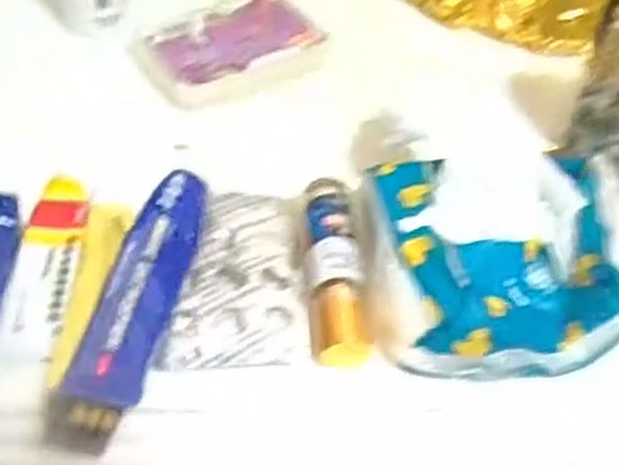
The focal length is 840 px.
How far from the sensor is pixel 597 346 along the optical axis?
302mm

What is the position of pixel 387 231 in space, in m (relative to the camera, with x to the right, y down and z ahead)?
(0.030, 0.000, 0.316)

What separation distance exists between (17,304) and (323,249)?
4.65 inches

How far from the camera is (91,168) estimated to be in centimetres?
36.5

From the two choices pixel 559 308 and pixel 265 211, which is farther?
pixel 265 211

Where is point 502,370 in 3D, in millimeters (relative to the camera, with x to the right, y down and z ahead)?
(70, 50, 304)

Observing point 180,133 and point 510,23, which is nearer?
point 180,133

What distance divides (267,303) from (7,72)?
19.5 centimetres

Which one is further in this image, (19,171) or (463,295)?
(19,171)

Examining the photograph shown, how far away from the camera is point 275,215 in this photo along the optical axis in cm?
36.2

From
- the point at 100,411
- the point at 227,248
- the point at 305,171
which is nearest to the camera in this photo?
the point at 100,411

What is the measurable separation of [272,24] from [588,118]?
0.166 metres

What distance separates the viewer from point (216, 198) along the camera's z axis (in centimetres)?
35.8

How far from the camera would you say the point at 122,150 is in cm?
37.8

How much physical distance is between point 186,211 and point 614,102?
0.202 meters

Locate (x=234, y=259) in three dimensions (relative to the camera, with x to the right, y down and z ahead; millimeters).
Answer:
(-30, 11, 335)

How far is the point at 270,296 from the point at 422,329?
64 millimetres

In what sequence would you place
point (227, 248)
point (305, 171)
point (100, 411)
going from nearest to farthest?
1. point (100, 411)
2. point (227, 248)
3. point (305, 171)

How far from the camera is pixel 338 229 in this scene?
13.22 inches

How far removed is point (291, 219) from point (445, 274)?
0.286 feet

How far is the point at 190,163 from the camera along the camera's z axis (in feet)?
1.227

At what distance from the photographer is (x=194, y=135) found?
15.26 inches

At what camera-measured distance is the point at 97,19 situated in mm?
431
